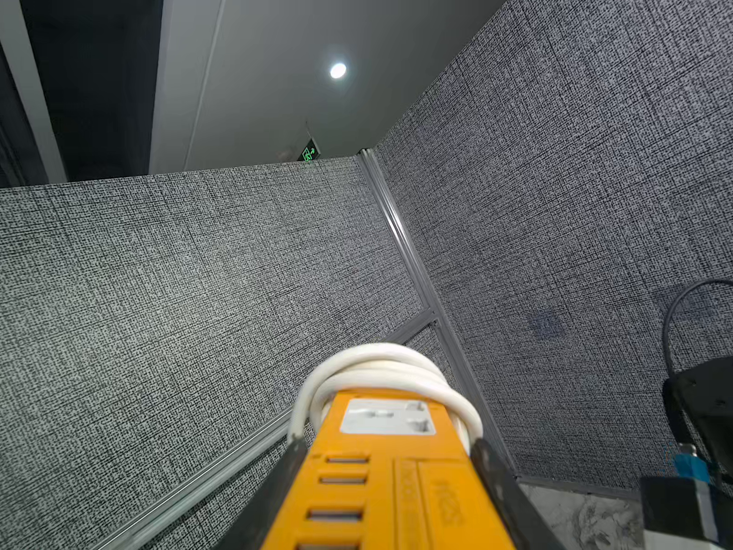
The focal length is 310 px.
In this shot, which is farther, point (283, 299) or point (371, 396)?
point (283, 299)

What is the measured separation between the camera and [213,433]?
51.0cm

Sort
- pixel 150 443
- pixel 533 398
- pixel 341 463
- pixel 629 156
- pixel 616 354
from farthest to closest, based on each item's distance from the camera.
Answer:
pixel 533 398
pixel 616 354
pixel 629 156
pixel 150 443
pixel 341 463

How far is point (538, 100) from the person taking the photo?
570mm

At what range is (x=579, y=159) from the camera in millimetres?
549

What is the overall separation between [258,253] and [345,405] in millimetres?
586

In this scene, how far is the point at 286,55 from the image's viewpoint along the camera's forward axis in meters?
1.954

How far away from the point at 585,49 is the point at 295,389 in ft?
2.509

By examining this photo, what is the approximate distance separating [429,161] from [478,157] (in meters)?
0.126

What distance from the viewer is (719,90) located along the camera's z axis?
41.7cm

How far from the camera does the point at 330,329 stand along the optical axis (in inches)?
26.73

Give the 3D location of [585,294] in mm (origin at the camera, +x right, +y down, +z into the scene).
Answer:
(445, 36, 601)

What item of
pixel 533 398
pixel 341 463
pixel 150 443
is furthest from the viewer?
pixel 533 398

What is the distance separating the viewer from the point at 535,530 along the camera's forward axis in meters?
0.053

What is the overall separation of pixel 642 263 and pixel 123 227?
0.891m

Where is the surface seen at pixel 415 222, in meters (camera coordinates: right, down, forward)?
(0.138, -0.132, 0.838)

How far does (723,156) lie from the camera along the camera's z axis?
430 millimetres

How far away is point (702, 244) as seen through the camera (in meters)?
0.467

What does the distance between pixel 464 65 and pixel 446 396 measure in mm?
726

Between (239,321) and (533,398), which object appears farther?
(533,398)

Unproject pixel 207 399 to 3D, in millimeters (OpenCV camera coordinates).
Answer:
(-261, 193, 518)

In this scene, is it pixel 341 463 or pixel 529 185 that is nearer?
pixel 341 463

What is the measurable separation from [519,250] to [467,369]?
1.151 ft
